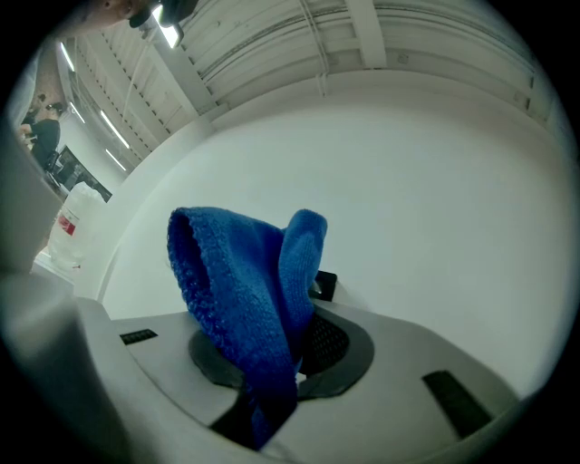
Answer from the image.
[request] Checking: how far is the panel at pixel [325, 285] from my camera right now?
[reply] 109 millimeters
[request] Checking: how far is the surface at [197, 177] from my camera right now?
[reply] 460 millimeters
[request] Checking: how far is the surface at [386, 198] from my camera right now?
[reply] 137 millimeters
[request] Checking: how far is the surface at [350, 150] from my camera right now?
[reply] 215 millimeters
